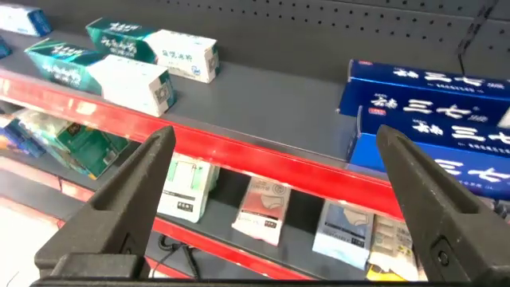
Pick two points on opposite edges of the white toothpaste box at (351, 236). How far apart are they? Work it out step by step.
True span: about 11.4 cm
Opposite edges: (318, 226), (370, 242)
Apparent span = sqrt((370 - 318)^2 + (242 - 226)^2) = 54 px
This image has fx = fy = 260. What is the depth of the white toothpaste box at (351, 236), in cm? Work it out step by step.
Depth = focal length * true span / apparent span = 260 * 11.4 / 54 = 54.9 cm
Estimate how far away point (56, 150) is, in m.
0.696
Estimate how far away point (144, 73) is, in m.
0.288
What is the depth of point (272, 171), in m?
0.283
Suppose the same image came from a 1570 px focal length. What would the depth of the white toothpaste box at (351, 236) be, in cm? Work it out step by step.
Depth = focal length * true span / apparent span = 1570 * 11.4 / 54 = 331.4 cm
